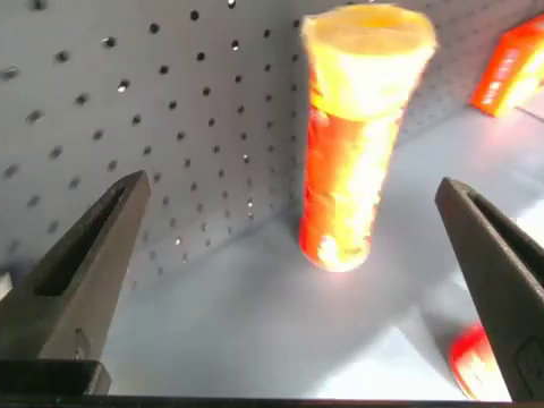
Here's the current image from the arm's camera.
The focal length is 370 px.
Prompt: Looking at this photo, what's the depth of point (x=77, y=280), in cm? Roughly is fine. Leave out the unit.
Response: 8

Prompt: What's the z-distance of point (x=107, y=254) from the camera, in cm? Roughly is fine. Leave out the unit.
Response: 9

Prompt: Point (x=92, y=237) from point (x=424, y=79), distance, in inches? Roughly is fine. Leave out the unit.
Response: 16

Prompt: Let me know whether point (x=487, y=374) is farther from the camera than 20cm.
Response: yes

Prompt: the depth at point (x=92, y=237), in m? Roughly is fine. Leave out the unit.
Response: 0.09

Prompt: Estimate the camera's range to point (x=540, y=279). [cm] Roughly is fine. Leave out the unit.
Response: 9

